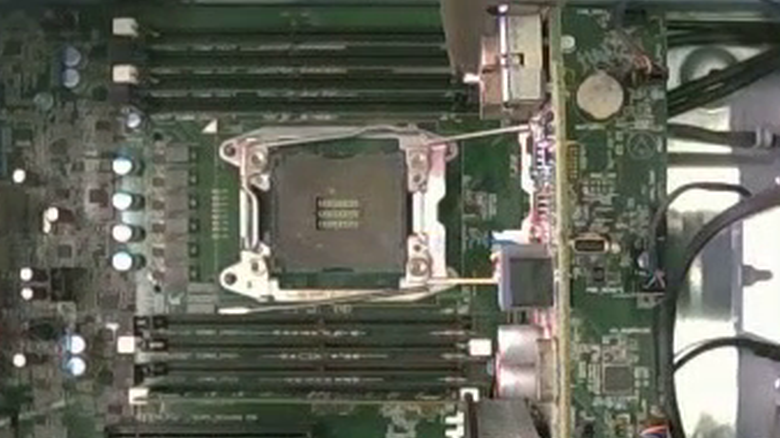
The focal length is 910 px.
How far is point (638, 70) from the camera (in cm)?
39.2
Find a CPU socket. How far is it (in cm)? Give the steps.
Position in the image: (340, 204)
Edges: (241, 214), (437, 214)
Apparent span = 437 - 241 = 196 px
True span: about 8.5 cm
Distance from the camera = focal length * true span / apparent span = 910 * 8.5 / 196 = 39.5 cm
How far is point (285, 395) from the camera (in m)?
0.394
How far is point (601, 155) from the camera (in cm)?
39.7
